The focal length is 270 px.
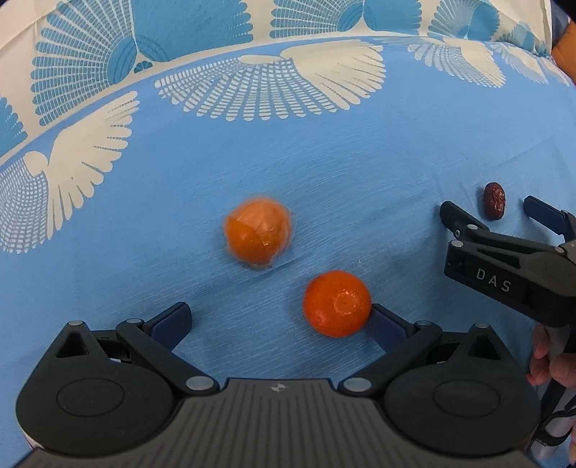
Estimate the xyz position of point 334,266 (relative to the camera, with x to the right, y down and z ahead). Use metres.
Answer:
(0.033, 0.015, 0.157)

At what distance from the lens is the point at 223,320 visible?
5.83 inches

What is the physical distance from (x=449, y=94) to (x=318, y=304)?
0.287 m

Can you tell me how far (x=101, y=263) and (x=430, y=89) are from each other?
364 millimetres

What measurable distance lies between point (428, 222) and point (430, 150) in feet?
0.245

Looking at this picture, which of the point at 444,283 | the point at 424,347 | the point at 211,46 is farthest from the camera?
the point at 211,46

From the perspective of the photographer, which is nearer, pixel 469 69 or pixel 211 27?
pixel 211 27

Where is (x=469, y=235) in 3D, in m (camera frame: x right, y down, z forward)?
(0.110, -0.003, 0.127)

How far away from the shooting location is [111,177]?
199 mm

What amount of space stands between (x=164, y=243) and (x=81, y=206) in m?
0.105

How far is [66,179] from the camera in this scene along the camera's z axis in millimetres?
204

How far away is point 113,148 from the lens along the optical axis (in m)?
0.213

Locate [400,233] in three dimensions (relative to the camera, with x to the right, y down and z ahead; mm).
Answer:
(79, -5, 164)

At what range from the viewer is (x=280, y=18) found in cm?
24.3

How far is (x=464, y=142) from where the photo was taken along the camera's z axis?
0.656ft

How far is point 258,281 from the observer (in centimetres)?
15.6

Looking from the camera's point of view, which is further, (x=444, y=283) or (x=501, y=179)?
(x=501, y=179)

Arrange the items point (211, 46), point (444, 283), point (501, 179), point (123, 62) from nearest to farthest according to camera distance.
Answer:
point (444, 283) < point (501, 179) < point (123, 62) < point (211, 46)

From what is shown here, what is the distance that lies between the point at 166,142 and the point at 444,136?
25.2 cm

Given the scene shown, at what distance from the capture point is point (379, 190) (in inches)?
7.01

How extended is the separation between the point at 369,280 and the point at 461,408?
11.3 cm

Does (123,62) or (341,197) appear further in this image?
(123,62)

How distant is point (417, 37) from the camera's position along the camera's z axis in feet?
0.961
